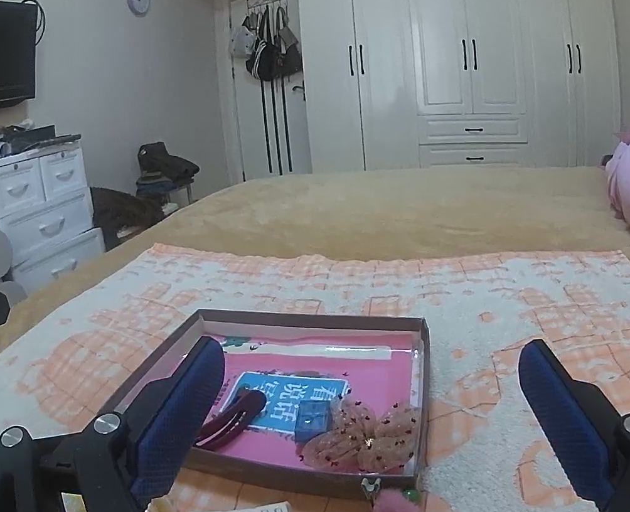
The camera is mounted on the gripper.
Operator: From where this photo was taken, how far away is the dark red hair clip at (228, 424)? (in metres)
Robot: Approximately 0.33 metres
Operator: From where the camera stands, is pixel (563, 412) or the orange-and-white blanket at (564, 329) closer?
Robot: Pixel (563, 412)
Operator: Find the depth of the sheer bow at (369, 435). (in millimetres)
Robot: Approximately 289 millimetres
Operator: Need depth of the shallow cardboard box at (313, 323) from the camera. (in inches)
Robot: Approximately 19 inches
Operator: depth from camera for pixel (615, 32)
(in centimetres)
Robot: Approximately 180 centimetres
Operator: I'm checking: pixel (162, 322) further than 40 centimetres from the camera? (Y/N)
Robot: Y
